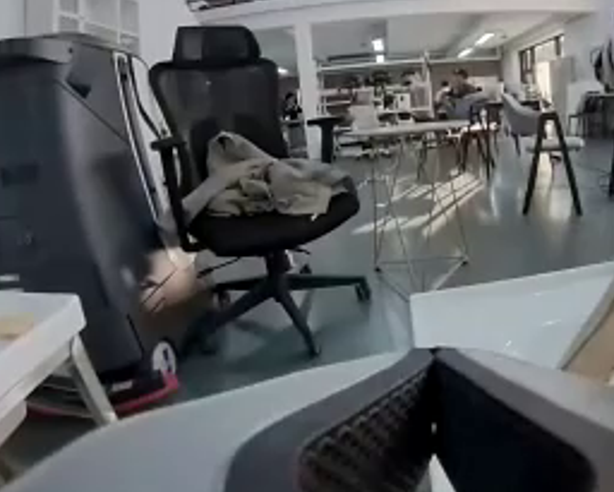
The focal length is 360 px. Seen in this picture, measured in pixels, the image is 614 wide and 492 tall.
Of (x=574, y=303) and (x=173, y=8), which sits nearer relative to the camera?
(x=574, y=303)

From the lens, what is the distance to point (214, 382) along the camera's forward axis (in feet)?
3.95

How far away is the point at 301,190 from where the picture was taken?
4.066ft

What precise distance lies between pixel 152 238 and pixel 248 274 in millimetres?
569

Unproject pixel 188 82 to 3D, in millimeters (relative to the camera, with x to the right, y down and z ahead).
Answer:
(-492, -608, 1380)

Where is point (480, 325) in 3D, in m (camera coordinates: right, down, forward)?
(0.198, 0.102, 0.401)

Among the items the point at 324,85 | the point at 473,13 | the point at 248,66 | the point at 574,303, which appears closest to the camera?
the point at 574,303

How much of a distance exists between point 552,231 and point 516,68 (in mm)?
5070

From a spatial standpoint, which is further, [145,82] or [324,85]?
[324,85]

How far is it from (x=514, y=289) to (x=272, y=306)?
1.26 meters

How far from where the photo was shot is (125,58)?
44.69 inches

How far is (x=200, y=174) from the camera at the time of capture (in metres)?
1.40

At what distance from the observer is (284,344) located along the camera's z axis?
1.34 metres

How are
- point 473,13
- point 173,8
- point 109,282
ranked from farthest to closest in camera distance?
1. point 473,13
2. point 173,8
3. point 109,282

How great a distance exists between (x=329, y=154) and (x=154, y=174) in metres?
0.64

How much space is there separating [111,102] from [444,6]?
5786 mm

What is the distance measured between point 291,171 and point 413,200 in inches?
71.00

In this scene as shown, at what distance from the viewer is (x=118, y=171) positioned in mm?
1117

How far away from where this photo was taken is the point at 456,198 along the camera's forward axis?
8.695 ft

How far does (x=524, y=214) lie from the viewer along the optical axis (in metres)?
2.06

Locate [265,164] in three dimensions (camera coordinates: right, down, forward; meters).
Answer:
(-0.159, -0.290, 1.342)

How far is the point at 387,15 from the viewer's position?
512.0cm

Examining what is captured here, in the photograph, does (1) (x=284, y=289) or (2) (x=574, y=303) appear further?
(1) (x=284, y=289)
